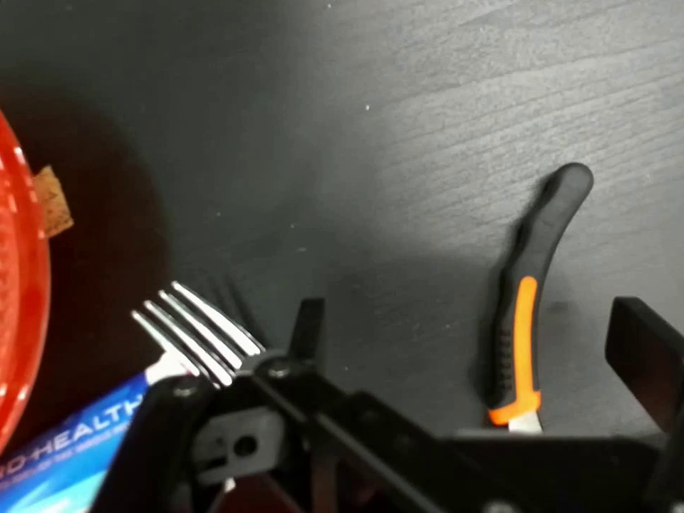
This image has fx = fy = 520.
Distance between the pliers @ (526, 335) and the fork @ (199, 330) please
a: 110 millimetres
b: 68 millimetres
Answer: a: 110 millimetres
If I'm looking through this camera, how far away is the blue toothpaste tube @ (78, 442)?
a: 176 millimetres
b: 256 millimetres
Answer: a: 176 millimetres
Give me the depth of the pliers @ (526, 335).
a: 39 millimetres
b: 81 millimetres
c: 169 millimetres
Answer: c: 169 millimetres
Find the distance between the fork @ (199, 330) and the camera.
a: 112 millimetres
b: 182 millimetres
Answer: b: 182 millimetres
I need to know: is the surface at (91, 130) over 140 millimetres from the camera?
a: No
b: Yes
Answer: b: Yes
